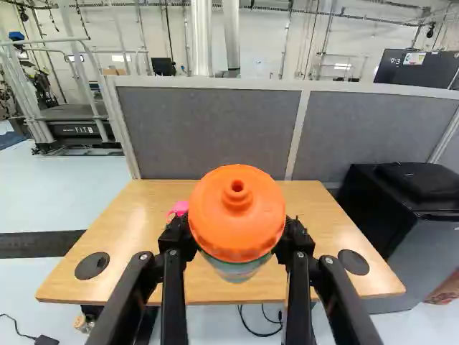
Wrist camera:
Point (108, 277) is 0.0 inches above the tabletop.
